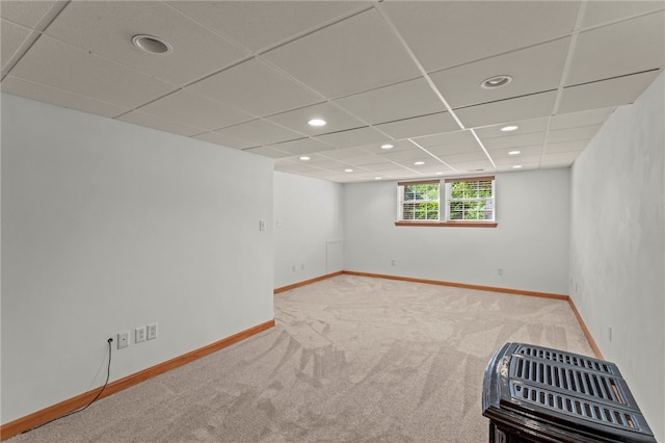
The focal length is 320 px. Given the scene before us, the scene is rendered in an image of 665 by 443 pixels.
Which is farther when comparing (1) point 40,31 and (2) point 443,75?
(2) point 443,75

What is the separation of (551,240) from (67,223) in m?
6.59

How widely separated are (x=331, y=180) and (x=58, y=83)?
5416 mm

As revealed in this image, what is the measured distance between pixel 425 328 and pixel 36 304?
3.80 metres

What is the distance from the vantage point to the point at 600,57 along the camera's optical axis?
159cm

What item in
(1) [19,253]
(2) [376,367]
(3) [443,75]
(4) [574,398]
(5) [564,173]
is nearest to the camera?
(4) [574,398]

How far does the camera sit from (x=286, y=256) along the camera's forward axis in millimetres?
6109

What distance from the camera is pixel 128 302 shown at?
8.95ft

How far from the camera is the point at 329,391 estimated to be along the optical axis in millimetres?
2604

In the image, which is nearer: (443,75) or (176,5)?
(176,5)

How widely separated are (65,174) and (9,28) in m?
1.25

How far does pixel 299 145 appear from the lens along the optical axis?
3453 millimetres

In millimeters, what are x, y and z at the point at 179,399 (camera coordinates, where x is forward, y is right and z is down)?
(2496, -1186, 1379)

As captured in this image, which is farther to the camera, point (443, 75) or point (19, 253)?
point (19, 253)

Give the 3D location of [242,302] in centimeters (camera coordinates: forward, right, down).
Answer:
(375, -105, 94)

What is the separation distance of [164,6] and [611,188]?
335 cm

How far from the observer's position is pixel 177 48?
1505 mm

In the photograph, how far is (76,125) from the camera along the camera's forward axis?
2408 millimetres

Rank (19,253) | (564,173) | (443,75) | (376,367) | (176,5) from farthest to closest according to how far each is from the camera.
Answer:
(564,173), (376,367), (19,253), (443,75), (176,5)

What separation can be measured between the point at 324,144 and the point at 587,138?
109 inches

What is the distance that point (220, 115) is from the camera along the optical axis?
249cm

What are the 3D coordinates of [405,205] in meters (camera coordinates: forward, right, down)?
(7.15, 1.62, -0.36)

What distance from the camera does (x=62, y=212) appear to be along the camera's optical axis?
7.70 feet
